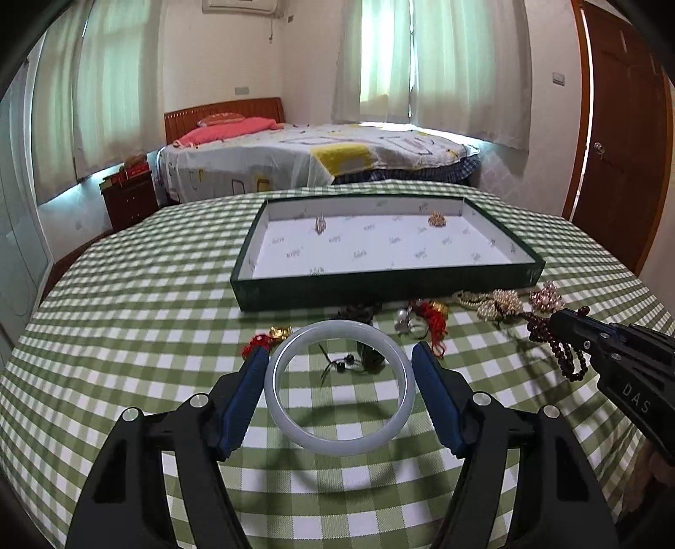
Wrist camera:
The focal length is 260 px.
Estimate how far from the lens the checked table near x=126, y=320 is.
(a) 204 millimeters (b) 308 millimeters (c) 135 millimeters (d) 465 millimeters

(a) 204 millimeters

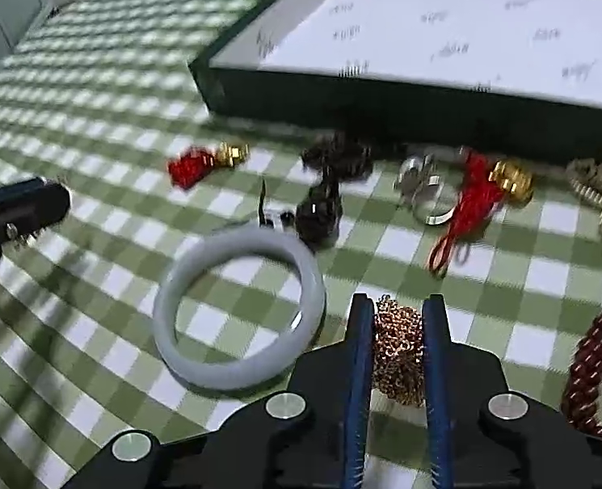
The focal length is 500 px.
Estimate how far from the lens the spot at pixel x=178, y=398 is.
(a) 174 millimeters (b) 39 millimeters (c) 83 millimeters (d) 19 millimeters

(a) 174 millimeters

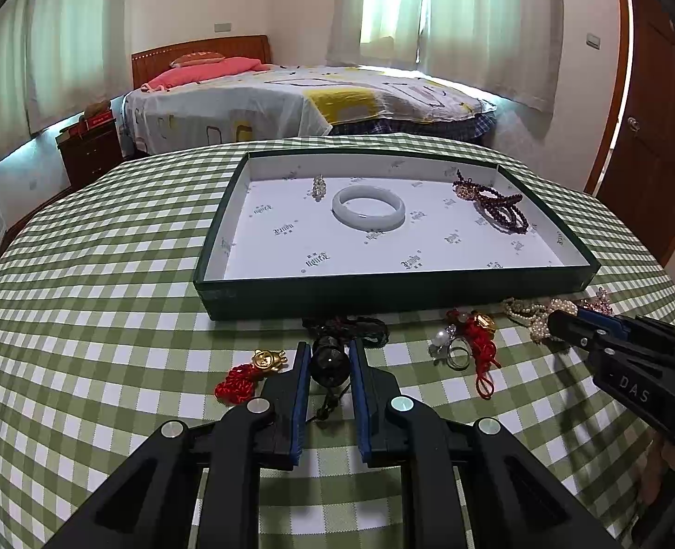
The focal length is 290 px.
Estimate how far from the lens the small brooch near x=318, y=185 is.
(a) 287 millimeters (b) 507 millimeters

(a) 287 millimeters

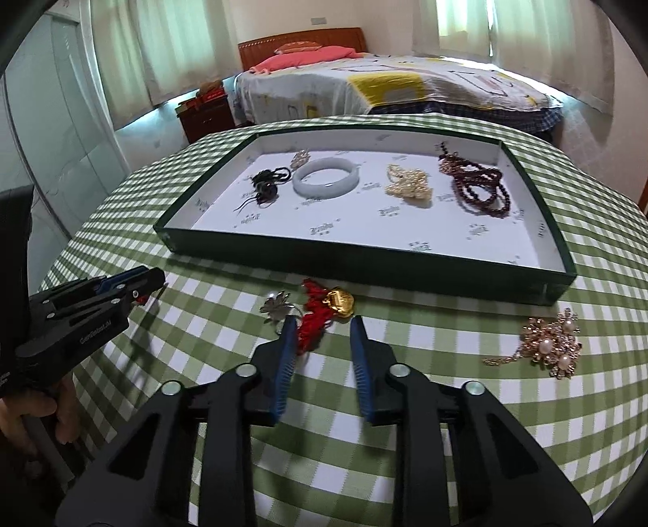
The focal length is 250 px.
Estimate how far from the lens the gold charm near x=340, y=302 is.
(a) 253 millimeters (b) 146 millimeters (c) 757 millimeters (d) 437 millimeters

(b) 146 millimeters

